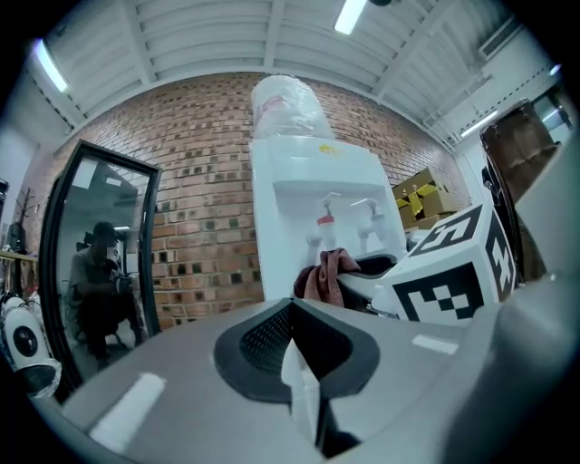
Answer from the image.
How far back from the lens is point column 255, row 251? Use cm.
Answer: It's roughly 58.5 cm from the lens.
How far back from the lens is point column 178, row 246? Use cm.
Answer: It's roughly 51.4 cm from the lens.
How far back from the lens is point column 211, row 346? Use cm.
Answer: It's roughly 4.5 cm from the lens.
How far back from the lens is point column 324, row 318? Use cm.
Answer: It's roughly 7.3 cm from the lens.
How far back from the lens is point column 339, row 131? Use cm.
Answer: It's roughly 88.5 cm from the lens.
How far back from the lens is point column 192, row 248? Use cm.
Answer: It's roughly 52.7 cm from the lens.
